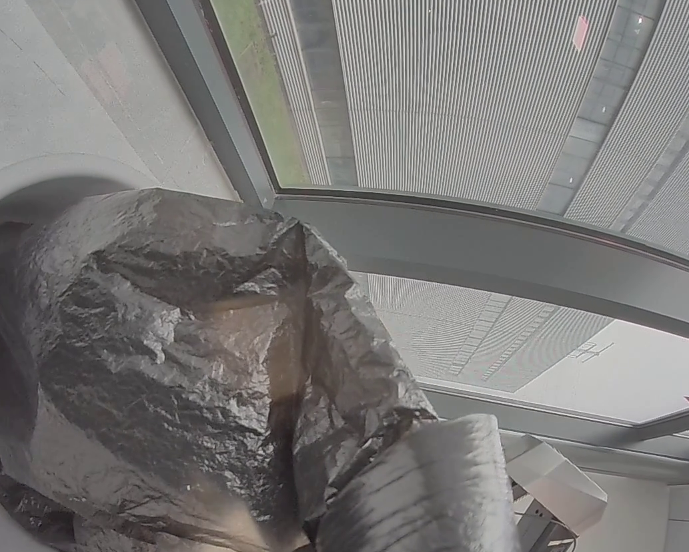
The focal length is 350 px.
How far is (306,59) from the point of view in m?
0.552

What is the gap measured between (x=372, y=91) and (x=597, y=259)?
1.824ft

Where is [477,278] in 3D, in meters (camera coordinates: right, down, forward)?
(0.263, -0.003, 0.683)

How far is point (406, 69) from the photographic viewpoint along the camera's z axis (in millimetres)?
540

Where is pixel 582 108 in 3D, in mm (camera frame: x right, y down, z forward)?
(386, -296, 507)

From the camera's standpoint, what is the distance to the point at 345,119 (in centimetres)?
64.6

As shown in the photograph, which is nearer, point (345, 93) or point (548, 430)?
point (345, 93)

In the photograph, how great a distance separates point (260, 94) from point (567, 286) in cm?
68.1

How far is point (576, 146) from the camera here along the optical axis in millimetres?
568

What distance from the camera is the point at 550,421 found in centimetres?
173.4

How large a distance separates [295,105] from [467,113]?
0.299 m

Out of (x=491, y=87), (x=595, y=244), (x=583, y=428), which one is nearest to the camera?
(x=491, y=87)

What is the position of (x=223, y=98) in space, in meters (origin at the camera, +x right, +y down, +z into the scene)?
(-0.198, -0.314, 0.570)

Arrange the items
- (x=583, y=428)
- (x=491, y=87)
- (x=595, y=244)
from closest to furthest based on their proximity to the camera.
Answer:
1. (x=491, y=87)
2. (x=595, y=244)
3. (x=583, y=428)

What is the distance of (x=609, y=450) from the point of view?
1.812 m

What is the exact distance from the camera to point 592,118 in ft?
1.689

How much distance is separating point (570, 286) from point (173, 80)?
79.1cm

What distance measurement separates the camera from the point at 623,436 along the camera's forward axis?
172.7cm

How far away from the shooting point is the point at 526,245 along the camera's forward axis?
0.694 meters

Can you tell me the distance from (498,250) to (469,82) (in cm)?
32.3

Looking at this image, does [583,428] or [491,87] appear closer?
[491,87]

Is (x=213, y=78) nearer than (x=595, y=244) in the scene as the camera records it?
Yes

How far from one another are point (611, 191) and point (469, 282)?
0.351 meters
